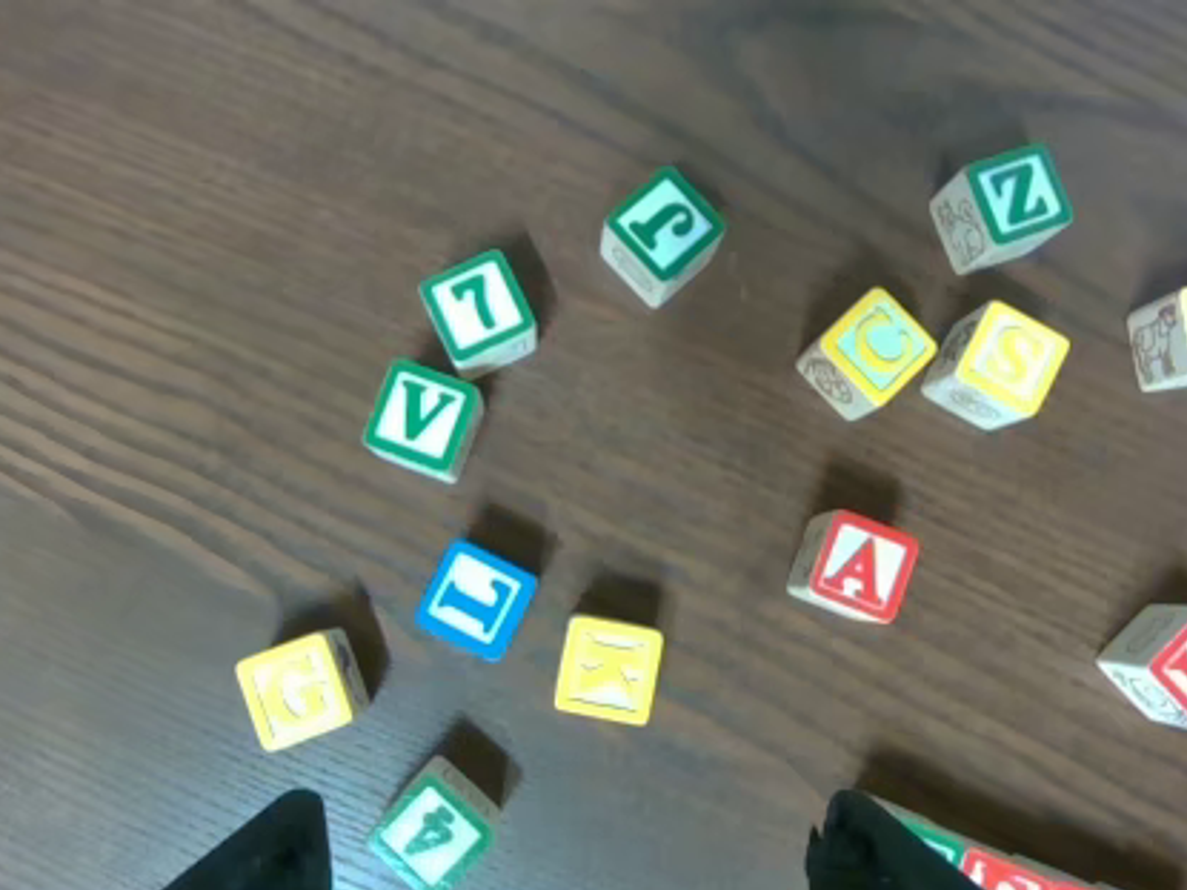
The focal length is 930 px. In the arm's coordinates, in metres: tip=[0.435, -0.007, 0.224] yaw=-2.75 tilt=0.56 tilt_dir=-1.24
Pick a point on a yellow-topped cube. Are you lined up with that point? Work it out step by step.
Yellow-topped cube: pixel (865, 359)
Spot straight below the gripper: (533, 678)
Error right in the picture ≈ 0.106 m
Error up in the picture ≈ 0.107 m
Picture right, in the arm's axes = (cos(yaw), sin(yaw)) = (cos(-2.75), sin(-2.75)) = (-0.924, -0.382)
Picture up, in the arm's axes = (-sin(yaw), cos(yaw)) = (0.382, -0.924)
Move = error right * picture right + error up * picture up = 0.106 * (-0.924, -0.382) + 0.107 * (0.382, -0.924) = (-0.057, -0.139) m
Goal = tip + move = (0.435, -0.007) + (-0.057, -0.139) = (0.378, -0.146) m
Length of the move = sqrt((-0.057)^2 + (-0.139)^2) = 0.150 m
Lined up (within 0.02 m)? 0.150 >= 0.02, so no
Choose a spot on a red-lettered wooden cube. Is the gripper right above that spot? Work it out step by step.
Red-lettered wooden cube: pixel (853, 562)
Spot straight below the gripper: (533, 678)
Error right in the picture ≈ 0.102 m
Error up in the picture ≈ 0.040 m
Picture right, in the arm's axes = (cos(yaw), sin(yaw)) = (cos(-2.75), sin(-2.75)) = (-0.924, -0.382)
Picture up, in the arm's axes = (-sin(yaw), cos(yaw)) = (0.382, -0.924)
Move = error right * picture right + error up * picture up = 0.102 * (-0.924, -0.382) + 0.040 * (0.382, -0.924) = (-0.079, -0.076) m
Goal = tip + move = (0.435, -0.007) + (-0.079, -0.076) = (0.356, -0.083) m
Length of the move = sqrt((-0.079)^2 + (-0.076)^2) = 0.110 m
Lined up (within 0.02 m)? 0.110 >= 0.02, so no
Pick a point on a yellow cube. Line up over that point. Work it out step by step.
Yellow cube: pixel (610, 648)
Spot straight below the gripper: (533, 678)
Error right in the picture ≈ 0.024 m
Error up in the picture ≈ 0.012 m
Picture right, in the arm's axes = (cos(yaw), sin(yaw)) = (cos(-2.75), sin(-2.75)) = (-0.924, -0.382)
Picture up, in the arm's axes = (-sin(yaw), cos(yaw)) = (0.382, -0.924)
Move = error right * picture right + error up * picture up = 0.024 * (-0.924, -0.382) + 0.012 * (0.382, -0.924) = (-0.018, -0.020) m
Goal = tip + move = (0.435, -0.007) + (-0.018, -0.020) = (0.417, -0.027) m
Length of the move = sqrt((-0.018)^2 + (-0.020)^2) = 0.027 m
Lined up before the move (within 0.02 m)? 0.027 >= 0.02, so no
